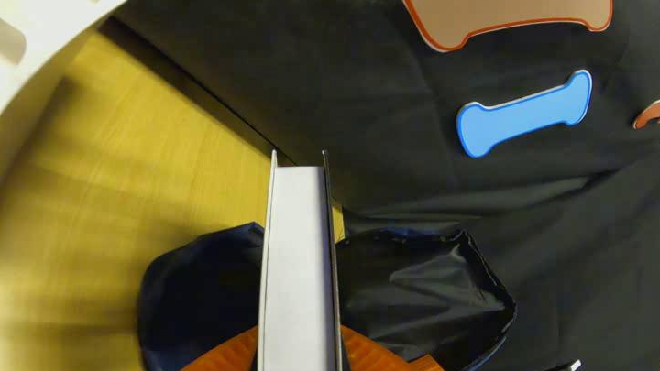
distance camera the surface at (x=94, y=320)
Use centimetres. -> The camera is 18.1 centimetres from the surface at (x=94, y=320).
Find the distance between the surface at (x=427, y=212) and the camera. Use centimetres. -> 74.1 centimetres.
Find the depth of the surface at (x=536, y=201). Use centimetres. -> It's 70.0 centimetres away.
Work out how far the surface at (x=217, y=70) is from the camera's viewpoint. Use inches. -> I'd estimate 13.2 inches.
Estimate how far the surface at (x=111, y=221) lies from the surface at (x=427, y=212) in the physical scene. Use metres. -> Around 0.697 metres, point to point.
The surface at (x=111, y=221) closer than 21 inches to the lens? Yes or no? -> Yes.
